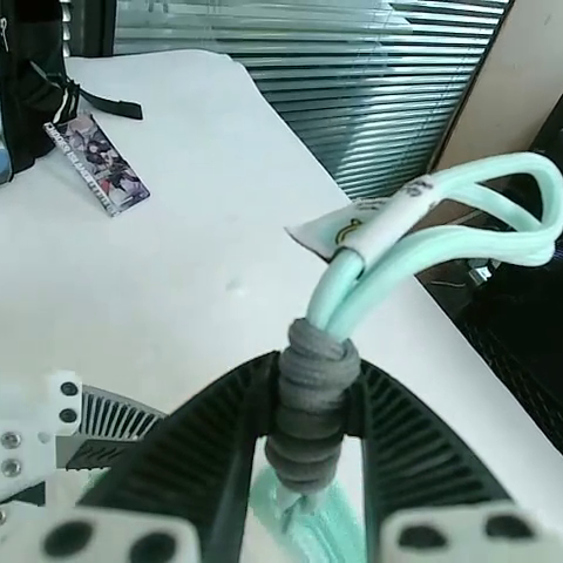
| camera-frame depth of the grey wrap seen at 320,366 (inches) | 5 |
